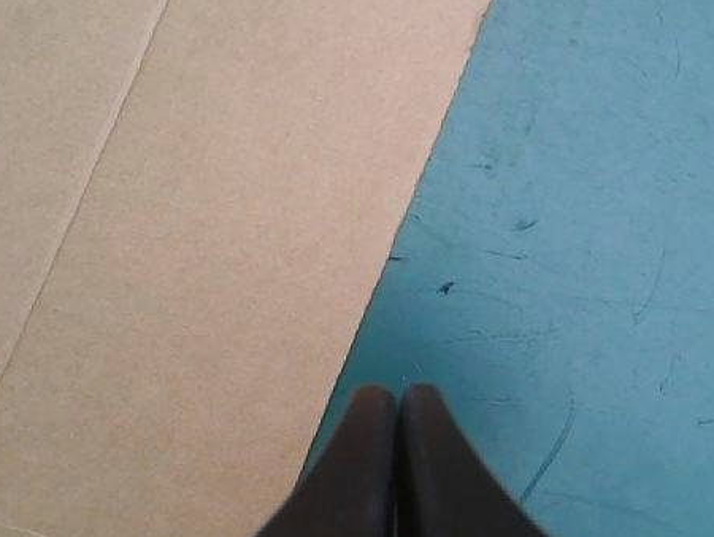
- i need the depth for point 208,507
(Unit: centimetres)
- About 24.8 centimetres.
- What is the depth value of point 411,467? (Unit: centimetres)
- About 9.5 centimetres.
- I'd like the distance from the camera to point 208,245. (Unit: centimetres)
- About 25.0 centimetres.
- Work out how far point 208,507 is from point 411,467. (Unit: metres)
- About 0.169 metres.
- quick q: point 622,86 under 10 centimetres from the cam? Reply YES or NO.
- NO.
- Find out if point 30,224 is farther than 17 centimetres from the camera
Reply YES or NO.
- YES.
